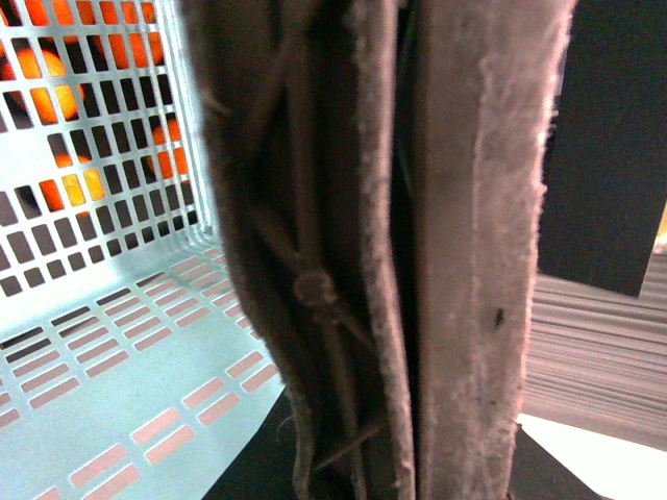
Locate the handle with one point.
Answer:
[303, 261]

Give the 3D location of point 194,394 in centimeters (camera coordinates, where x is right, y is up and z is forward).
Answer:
(-8.0, -8.0, 23.8)

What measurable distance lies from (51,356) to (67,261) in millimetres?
73

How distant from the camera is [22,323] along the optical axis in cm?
29.3

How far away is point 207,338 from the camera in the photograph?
27.6 cm

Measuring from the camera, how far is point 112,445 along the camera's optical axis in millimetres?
212

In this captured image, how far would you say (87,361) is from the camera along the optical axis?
10.32 inches

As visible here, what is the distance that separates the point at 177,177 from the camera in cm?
34.6

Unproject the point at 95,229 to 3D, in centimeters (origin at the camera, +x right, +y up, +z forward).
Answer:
(-18.0, 2.0, 31.3)

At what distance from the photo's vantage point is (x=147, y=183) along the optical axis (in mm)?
331

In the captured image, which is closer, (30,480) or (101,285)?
(30,480)

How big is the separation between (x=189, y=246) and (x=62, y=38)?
0.576 ft

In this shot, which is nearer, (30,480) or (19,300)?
(30,480)

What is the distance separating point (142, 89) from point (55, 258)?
5.50 inches

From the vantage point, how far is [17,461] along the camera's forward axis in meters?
0.21

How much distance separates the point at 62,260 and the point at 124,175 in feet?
0.25

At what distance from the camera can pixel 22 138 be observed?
0.26 metres
